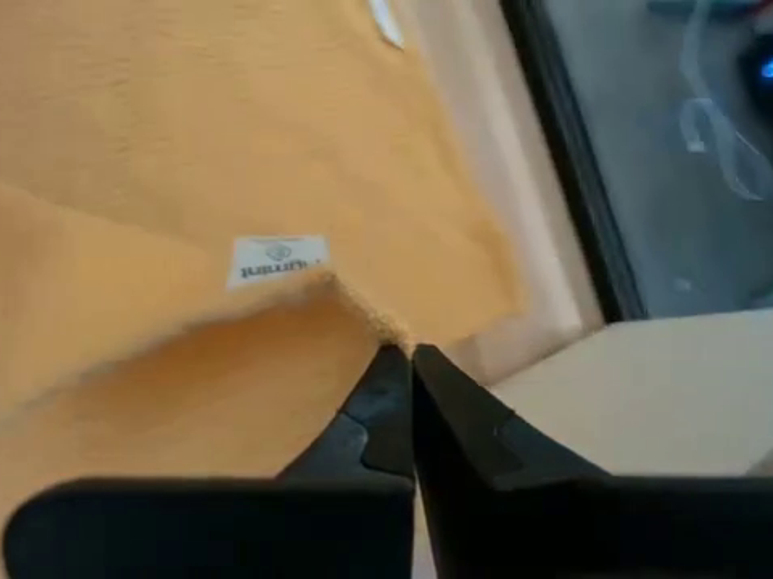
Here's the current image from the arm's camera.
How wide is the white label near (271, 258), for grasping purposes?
2.5 centimeters.
